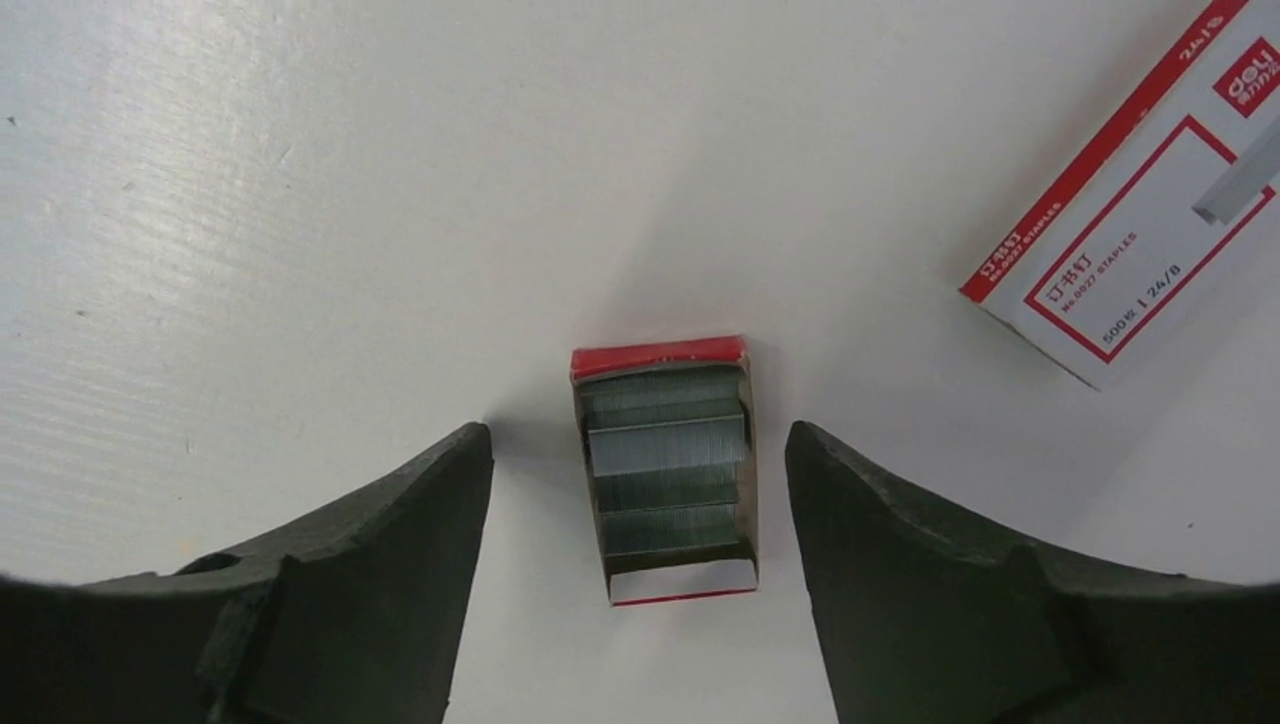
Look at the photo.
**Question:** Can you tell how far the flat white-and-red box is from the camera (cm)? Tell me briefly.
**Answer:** Depth: 12.6 cm.

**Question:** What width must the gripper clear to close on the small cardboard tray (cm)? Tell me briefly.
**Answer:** About 3.8 cm across.

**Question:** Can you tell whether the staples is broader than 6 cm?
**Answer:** No

